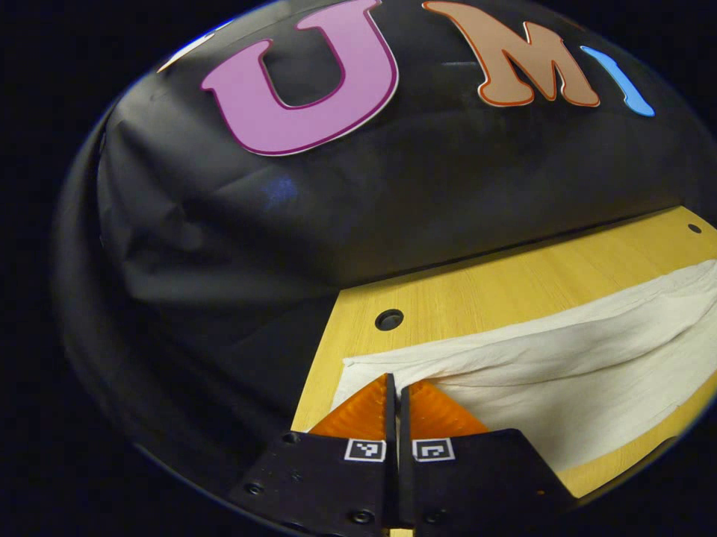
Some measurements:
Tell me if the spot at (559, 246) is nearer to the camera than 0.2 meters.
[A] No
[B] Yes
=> [A] No
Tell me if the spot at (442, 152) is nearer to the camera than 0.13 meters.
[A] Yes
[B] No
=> [B] No
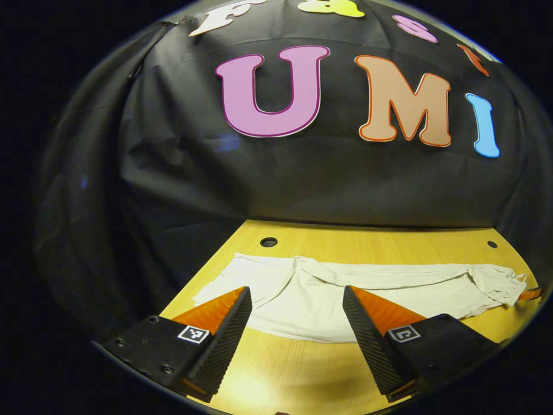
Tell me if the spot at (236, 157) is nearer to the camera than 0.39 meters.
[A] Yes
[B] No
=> [B] No
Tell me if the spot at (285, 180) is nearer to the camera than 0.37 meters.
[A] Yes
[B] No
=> [B] No
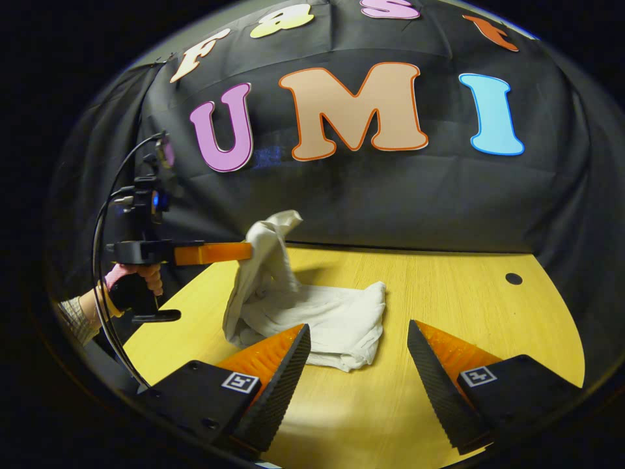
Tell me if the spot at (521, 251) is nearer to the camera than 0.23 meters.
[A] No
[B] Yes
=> [A] No
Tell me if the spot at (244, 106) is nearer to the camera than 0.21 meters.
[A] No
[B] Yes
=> [A] No
